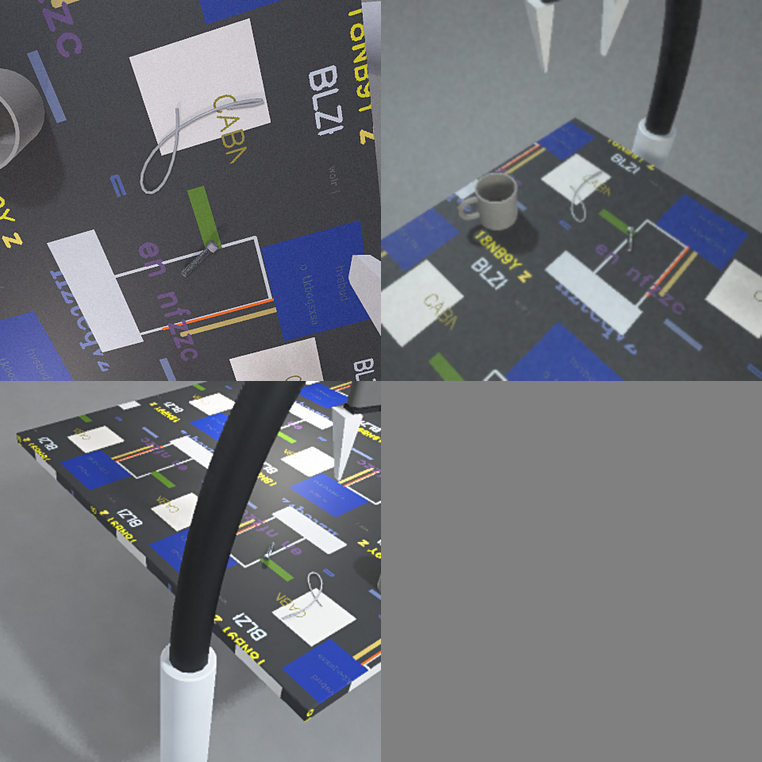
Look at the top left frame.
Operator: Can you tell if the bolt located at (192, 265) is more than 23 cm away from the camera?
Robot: Yes.
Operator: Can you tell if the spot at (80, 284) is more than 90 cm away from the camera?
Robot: No.
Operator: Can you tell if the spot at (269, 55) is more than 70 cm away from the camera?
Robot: No.
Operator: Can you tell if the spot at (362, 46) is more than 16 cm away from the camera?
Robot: Yes.
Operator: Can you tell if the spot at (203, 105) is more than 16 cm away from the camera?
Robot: Yes.
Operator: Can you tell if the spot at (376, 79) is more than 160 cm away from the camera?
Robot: No.
